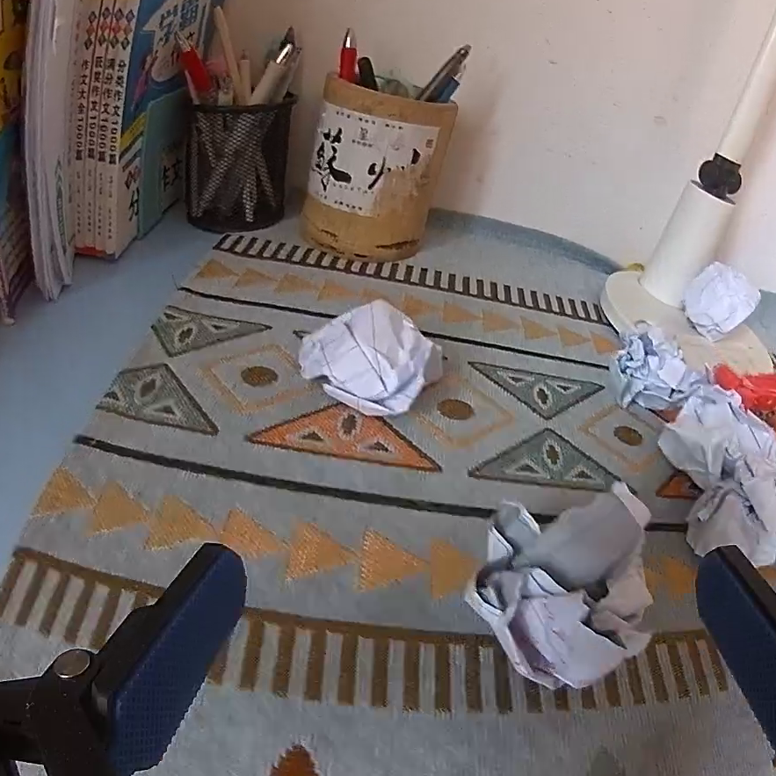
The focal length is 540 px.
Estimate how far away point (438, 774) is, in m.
0.14
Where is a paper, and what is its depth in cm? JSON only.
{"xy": [373, 358], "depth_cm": 24.6}
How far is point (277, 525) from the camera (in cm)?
19.3
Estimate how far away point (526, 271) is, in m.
0.43
